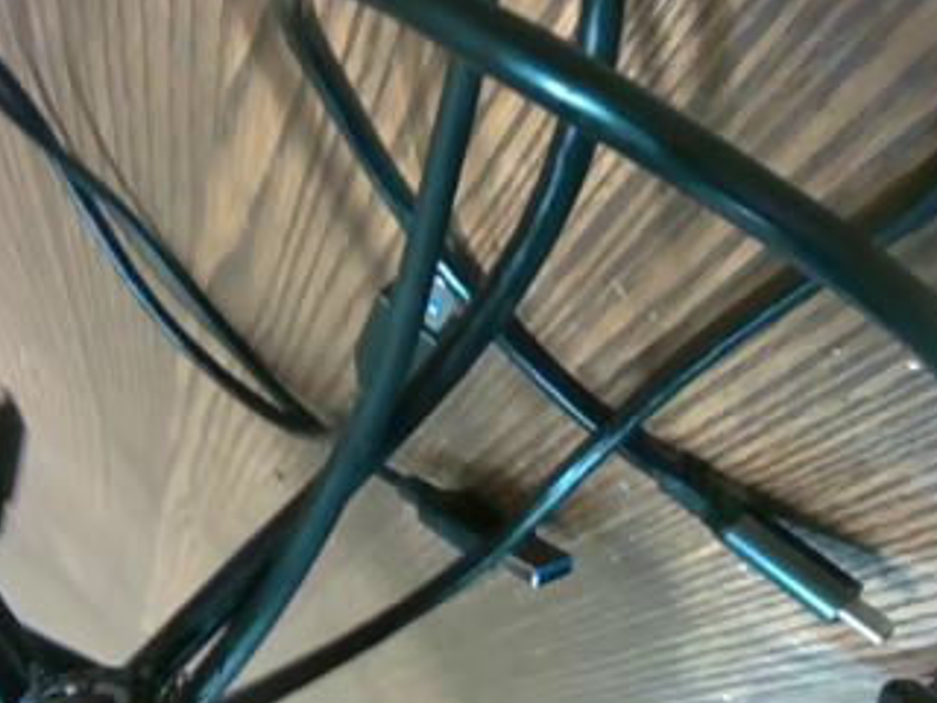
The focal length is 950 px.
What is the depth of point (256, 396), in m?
0.273
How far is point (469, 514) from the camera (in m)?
0.225
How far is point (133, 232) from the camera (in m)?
0.259
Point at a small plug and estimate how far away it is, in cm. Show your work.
Location: (759, 540)
Opposite edges: (729, 517), (889, 636)
Size in pixels = sqrt((889 - 729)^2 + (636 - 517)^2) = 199 px
True size ≈ 3.2 cm
Depth = focal length * true size / size in pixels = 950 * 3.2 / 199 = 15.3 cm
